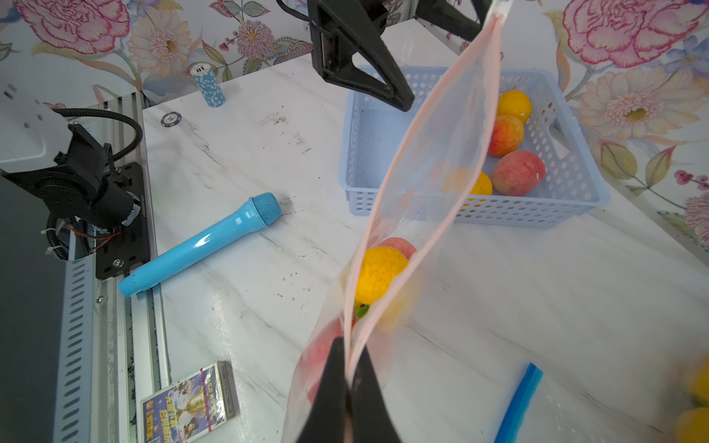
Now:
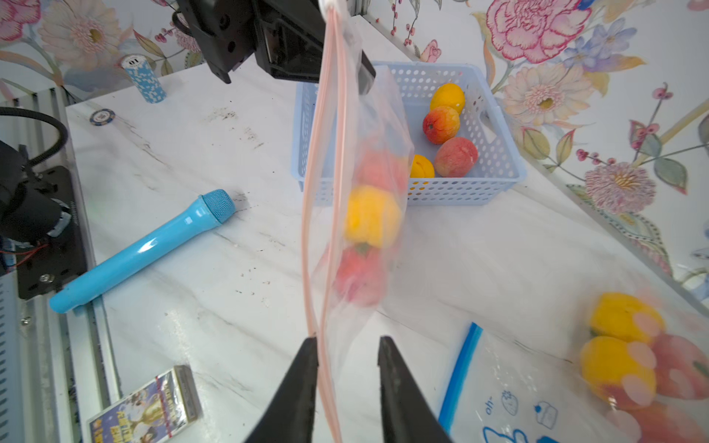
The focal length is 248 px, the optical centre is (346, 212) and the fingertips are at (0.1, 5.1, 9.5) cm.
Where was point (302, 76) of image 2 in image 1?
[350, 84]
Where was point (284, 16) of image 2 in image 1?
[340, 26]
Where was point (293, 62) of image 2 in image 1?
[344, 70]
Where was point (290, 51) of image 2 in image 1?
[342, 59]
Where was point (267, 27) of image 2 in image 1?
[325, 35]
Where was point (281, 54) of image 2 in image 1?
[334, 60]
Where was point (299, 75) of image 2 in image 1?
[347, 82]
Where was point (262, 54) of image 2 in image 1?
[318, 58]
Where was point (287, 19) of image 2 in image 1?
[342, 29]
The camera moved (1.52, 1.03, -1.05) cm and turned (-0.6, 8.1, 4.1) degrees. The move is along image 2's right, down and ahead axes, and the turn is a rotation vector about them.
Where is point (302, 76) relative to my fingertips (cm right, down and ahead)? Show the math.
Match in image 1: (350, 84)
Lens distortion: small
With the camera's turn undone = (350, 84) rotated by (0.6, -8.1, -4.1) degrees = (305, 81)
Shift in y = 81 - 76 = 5 px, too small to triangulate
Estimated depth ~ 18.3 cm
Right of the camera ~ -3.2 cm
Down from the camera ~ -9.3 cm
Offset = (right, down, depth) - fingertips = (-3.2, -9.3, 18.3) - (0.1, 5.1, 9.5) = (-3.3, -14.4, 8.8) cm
Would closing now pinch that exact spot? no
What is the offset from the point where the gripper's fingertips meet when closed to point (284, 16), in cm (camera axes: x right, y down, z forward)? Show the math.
Match in image 1: (340, 26)
Lens distortion: small
With the camera's turn undone = (340, 26) rotated by (0.6, -8.1, -4.1) degrees = (291, 21)
Shift in x = 291 - 284 = 7 px, too small to triangulate
Estimated depth ~ 14.3 cm
Right of the camera ~ -3.6 cm
Down from the camera ~ -10.5 cm
Offset = (right, down, depth) - fingertips = (-3.6, -10.5, 14.3) - (0.1, 5.1, 9.5) = (-3.7, -15.6, 4.8) cm
Would closing now pinch that exact spot? no
